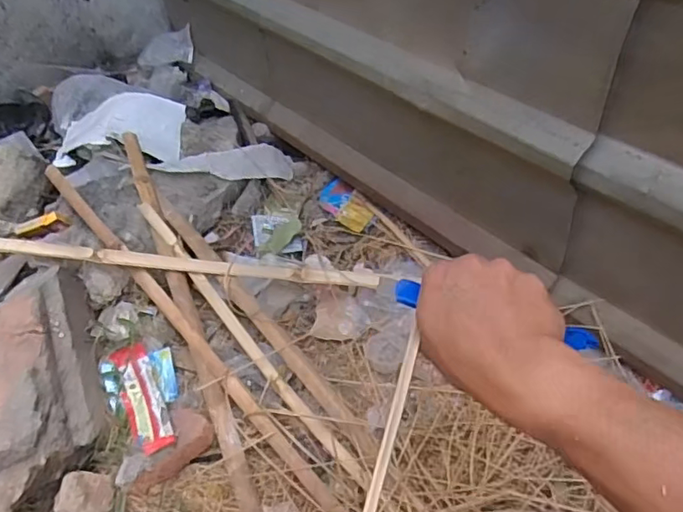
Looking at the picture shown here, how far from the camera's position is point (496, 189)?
2.773ft

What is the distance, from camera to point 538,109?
2.347ft

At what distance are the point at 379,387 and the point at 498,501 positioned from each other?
223 millimetres

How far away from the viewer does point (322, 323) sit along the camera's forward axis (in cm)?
94.5

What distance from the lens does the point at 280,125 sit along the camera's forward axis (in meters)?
1.237

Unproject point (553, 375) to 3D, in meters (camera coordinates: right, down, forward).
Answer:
(0.120, 0.067, 0.320)

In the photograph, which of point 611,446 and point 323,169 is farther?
point 323,169

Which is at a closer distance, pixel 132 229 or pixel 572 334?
pixel 572 334

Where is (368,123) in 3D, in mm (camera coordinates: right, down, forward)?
(48, -236, 1009)

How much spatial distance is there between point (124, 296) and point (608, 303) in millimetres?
778

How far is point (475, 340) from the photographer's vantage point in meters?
0.356

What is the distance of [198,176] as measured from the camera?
1.142 metres

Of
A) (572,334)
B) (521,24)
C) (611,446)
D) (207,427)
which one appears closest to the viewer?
(611,446)

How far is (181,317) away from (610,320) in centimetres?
65.5

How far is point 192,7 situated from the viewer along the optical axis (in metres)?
1.340

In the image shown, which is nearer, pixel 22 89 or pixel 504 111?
pixel 504 111

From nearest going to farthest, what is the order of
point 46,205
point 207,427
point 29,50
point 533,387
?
point 533,387 < point 207,427 < point 46,205 < point 29,50

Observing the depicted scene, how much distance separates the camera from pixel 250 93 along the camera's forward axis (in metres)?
1.295

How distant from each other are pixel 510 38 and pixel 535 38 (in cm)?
3.5

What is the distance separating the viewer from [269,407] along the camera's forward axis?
85.3 centimetres

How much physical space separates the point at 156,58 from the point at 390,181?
76.0 cm

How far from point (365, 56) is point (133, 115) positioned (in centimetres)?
58.8

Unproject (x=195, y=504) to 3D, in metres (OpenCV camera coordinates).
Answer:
(-0.203, 0.346, 0.787)
